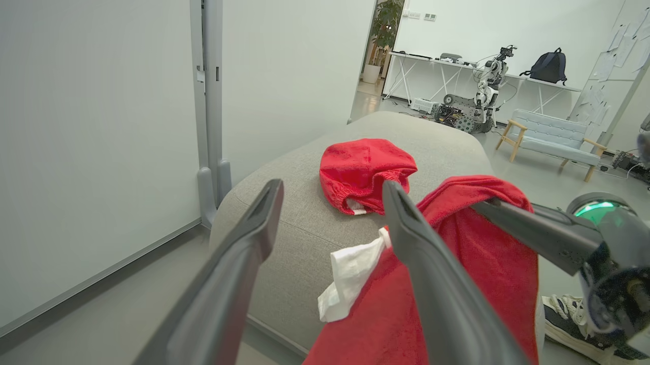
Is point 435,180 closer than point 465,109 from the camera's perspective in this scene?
Yes

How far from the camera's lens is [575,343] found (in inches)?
24.06

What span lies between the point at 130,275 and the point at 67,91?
0.453 m

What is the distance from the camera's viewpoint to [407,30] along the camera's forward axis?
12.355ft

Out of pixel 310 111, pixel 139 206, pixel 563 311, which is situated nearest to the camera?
pixel 139 206

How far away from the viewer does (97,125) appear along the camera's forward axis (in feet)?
1.392

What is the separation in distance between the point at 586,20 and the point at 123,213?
13.861 ft

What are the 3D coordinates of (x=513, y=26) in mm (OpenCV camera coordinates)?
(2299, -1817, 2946)

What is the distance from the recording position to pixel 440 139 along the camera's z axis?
0.846 meters

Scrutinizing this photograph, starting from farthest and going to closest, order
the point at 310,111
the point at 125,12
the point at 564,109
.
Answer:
the point at 564,109
the point at 310,111
the point at 125,12

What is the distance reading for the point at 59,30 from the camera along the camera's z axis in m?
0.337

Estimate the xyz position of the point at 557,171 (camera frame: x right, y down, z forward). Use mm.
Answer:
(2011, -11, 2087)

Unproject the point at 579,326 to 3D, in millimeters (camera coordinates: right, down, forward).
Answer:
(684, 418, 621)

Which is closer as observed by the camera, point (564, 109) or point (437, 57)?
point (564, 109)

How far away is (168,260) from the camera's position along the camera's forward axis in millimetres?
655

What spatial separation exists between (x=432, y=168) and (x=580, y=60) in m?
3.566

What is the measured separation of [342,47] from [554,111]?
337.4cm

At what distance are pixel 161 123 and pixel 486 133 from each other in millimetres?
3426

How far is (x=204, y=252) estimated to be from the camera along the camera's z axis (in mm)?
702

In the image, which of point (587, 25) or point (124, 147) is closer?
point (124, 147)

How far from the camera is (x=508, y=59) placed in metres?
3.071

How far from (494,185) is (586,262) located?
2.37 inches

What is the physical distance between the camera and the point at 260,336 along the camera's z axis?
20.76 inches
